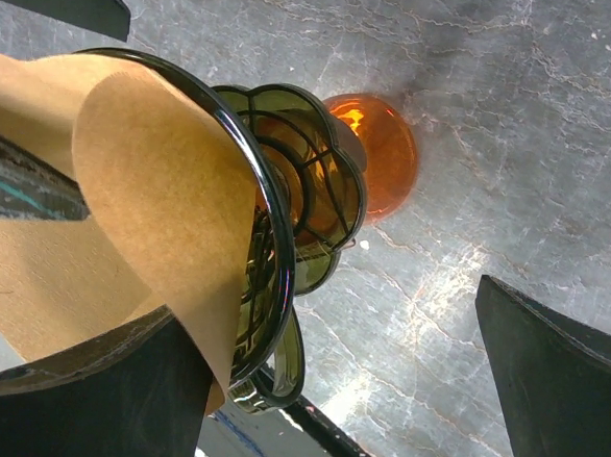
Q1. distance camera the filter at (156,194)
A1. 10.4 centimeters

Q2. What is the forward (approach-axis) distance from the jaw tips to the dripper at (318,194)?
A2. 4.9 centimeters

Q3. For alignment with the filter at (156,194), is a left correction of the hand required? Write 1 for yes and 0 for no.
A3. 1

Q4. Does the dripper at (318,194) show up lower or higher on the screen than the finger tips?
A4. higher

